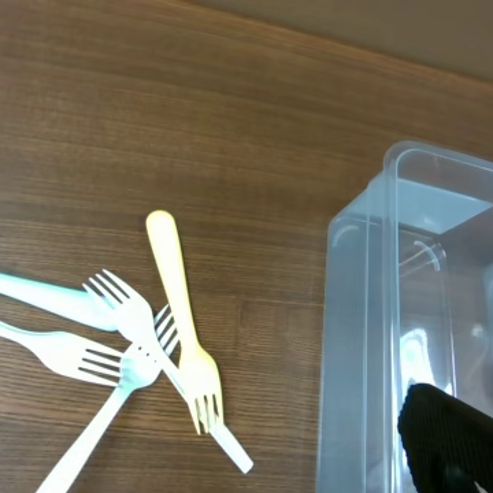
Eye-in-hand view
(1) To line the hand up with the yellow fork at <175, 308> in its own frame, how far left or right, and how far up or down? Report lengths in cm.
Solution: 1.3 cm to the left and 10.6 cm down.
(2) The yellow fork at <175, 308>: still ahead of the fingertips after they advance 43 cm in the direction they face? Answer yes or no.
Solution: no
